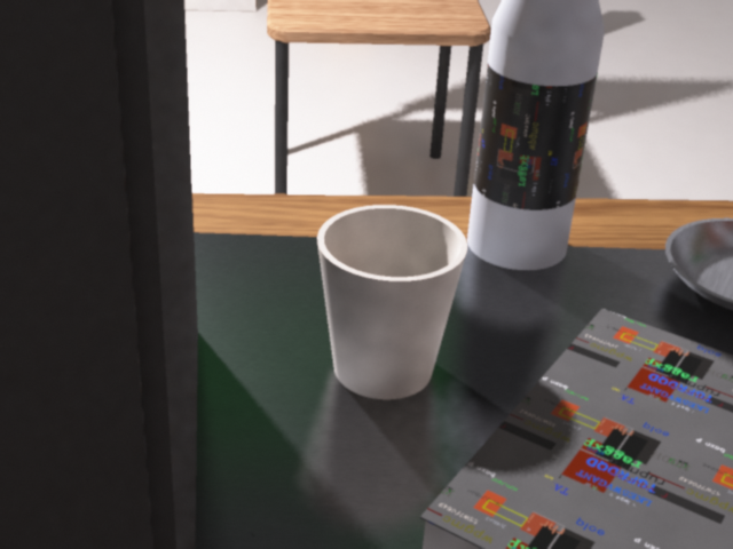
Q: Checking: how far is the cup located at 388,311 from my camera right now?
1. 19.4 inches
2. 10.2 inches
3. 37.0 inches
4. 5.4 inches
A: 1. 19.4 inches
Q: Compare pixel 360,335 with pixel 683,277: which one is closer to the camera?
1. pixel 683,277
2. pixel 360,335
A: 2. pixel 360,335
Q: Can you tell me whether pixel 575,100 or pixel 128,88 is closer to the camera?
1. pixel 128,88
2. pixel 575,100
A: 1. pixel 128,88
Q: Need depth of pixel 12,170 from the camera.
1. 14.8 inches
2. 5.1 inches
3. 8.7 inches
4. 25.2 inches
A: 3. 8.7 inches
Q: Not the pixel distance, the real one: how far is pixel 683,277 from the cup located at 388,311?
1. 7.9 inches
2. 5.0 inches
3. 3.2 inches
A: 1. 7.9 inches
